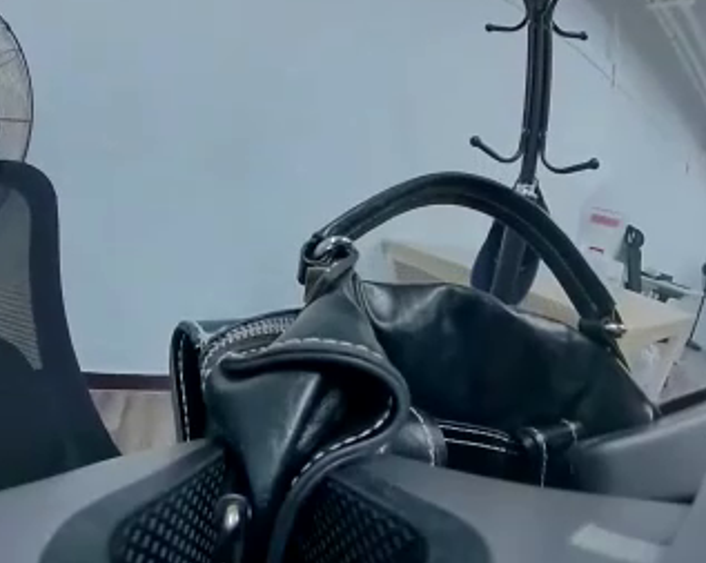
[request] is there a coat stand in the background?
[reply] Yes, a dark one with hooks is standing behind the bag.
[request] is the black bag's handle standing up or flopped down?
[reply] The handle is standing up above the bag.
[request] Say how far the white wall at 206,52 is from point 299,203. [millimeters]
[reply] 650 millimetres
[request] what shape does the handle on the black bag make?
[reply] It makes a curved arch.
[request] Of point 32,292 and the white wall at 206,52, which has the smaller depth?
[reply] point 32,292
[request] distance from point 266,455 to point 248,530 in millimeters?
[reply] 26 millimetres
